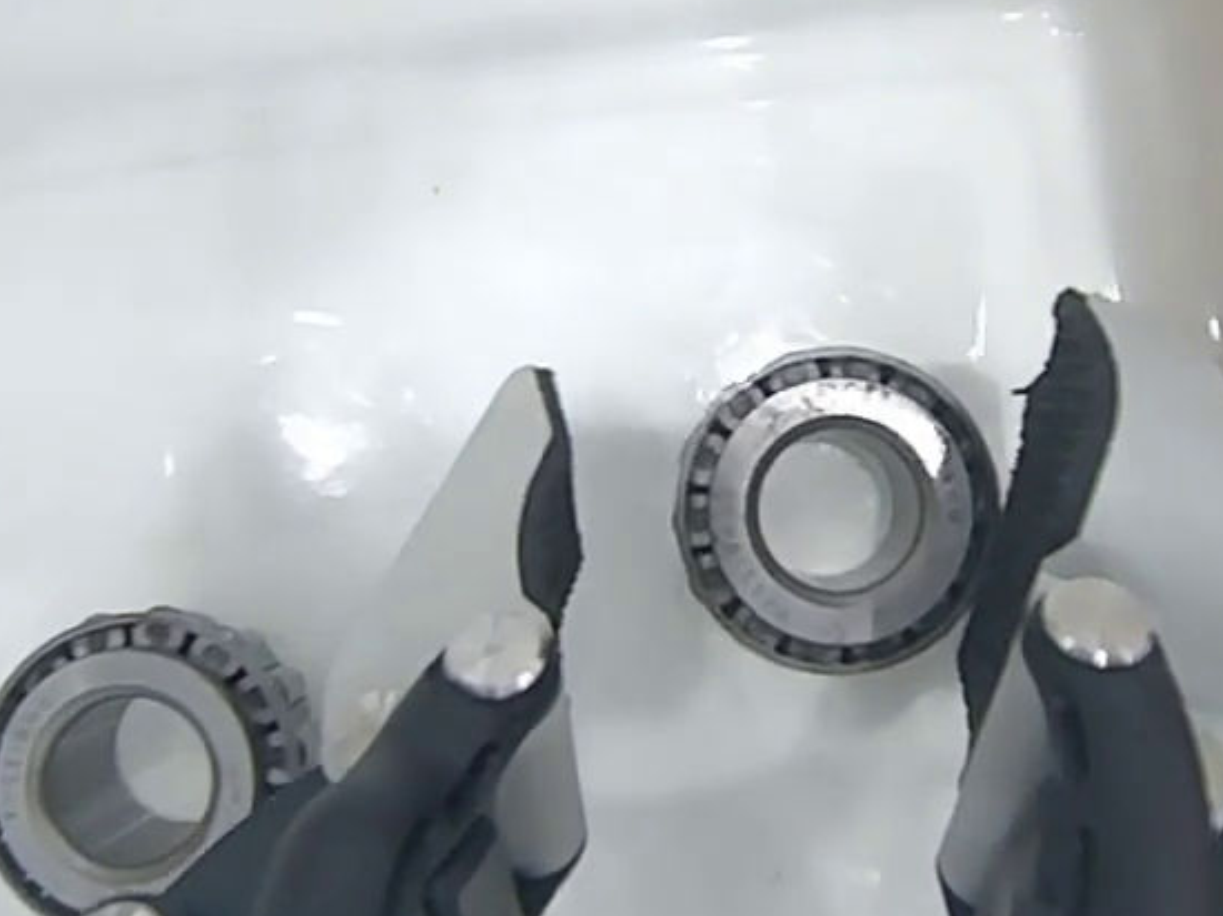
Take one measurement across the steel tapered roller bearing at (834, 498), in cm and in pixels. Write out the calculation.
True size ~ 3.8 cm
Opposite edges: (789, 668), (873, 354)
Size in the image = sqrt((873 - 789)**2 + (668 - 354)**2) = 325 px
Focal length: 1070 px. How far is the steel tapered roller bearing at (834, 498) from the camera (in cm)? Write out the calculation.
Distance from the camera = focal length * true size / size in the image = 1070 * 3.8 / 325 = 12.5 cm
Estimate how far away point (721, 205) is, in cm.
14.2
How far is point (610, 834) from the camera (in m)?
0.14
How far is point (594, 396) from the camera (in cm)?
14.0
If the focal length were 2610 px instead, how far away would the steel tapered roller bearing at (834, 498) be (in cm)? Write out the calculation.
Distance from the camera = focal length * true size / size in the image = 2610 * 3.8 / 325 = 30.5 cm
